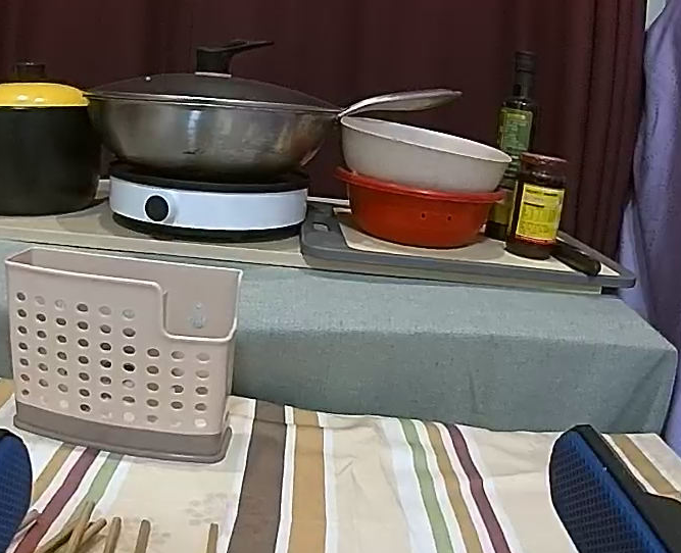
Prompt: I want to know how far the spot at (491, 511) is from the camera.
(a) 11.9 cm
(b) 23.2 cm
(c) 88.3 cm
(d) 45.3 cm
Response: d

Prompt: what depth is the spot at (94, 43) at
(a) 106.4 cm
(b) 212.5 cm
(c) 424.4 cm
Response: a

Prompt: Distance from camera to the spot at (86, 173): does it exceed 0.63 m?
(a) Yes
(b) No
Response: a

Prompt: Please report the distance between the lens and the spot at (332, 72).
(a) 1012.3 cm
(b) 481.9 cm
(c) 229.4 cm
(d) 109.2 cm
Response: d

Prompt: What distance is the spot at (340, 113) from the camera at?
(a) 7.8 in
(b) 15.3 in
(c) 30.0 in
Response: c

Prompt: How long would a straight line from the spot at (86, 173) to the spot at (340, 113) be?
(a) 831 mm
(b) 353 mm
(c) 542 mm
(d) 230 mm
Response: b

